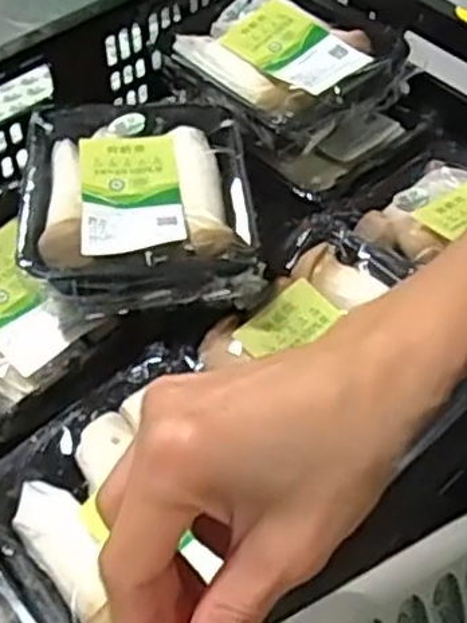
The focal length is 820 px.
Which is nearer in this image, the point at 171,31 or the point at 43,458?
the point at 43,458

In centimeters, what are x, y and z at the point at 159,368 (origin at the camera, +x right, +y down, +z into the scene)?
(-4.3, 3.2, 47.9)

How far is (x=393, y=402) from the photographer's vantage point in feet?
0.822

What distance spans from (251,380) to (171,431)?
3.2 cm

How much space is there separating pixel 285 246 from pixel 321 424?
0.952 feet

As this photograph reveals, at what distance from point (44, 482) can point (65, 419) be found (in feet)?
0.116

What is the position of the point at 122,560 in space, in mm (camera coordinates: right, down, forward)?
(-32, 71, 243)

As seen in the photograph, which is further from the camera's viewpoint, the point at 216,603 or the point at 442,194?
the point at 442,194

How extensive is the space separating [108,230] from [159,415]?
0.247m

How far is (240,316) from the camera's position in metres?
0.503

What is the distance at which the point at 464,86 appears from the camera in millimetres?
572

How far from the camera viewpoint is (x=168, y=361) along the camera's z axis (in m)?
0.480

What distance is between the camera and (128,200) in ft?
1.617

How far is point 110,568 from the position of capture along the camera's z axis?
0.245m

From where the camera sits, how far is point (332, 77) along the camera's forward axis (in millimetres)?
546

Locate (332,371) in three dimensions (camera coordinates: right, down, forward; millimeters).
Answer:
(30, 18, 253)

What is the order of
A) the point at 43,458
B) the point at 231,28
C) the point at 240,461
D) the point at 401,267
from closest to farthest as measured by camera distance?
the point at 240,461 → the point at 43,458 → the point at 401,267 → the point at 231,28

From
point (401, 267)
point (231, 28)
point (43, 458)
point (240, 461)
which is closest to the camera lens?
point (240, 461)

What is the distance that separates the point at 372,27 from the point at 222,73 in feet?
0.398

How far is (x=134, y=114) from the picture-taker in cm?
53.1

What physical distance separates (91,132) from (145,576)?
35.4 centimetres

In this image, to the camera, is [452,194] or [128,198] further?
[452,194]

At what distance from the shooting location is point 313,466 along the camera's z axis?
0.241 m
